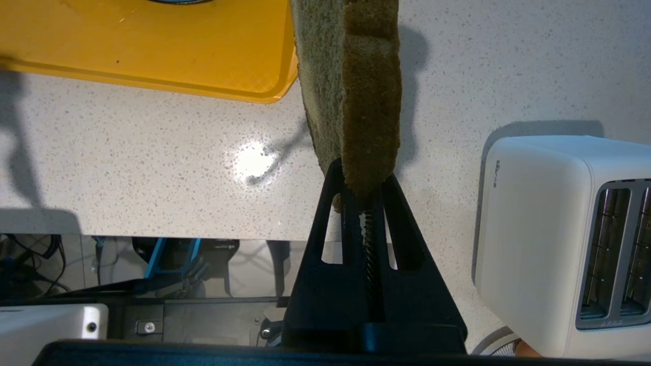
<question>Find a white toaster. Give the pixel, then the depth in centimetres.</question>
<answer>(555, 238), 30.8 centimeters</answer>
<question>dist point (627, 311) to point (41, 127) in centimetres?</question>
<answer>~65.6 centimeters</answer>
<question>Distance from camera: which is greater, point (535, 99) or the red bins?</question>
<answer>Not visible</answer>
